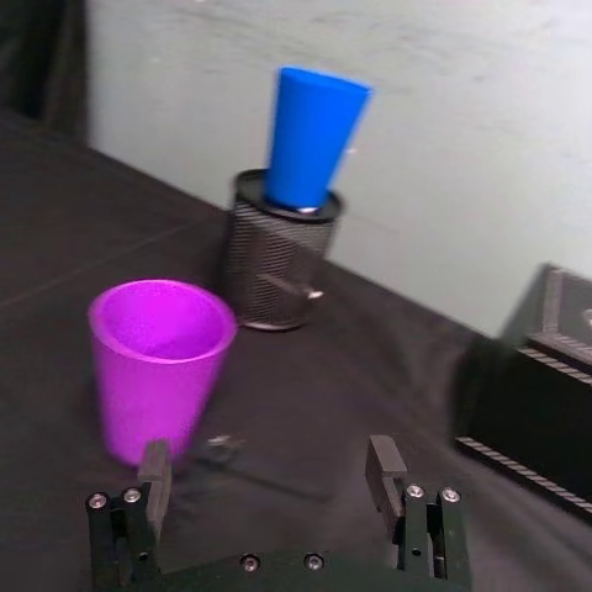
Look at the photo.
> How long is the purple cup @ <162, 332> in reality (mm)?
It's about 91 millimeters long.
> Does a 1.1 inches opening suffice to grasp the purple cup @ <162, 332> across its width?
no
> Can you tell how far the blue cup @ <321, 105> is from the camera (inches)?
Somewhere near 11.7 inches.
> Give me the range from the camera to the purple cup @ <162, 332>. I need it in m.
Looks like 0.263 meters.
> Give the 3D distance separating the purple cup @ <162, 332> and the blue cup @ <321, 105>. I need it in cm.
My estimate is 16.8 centimeters.
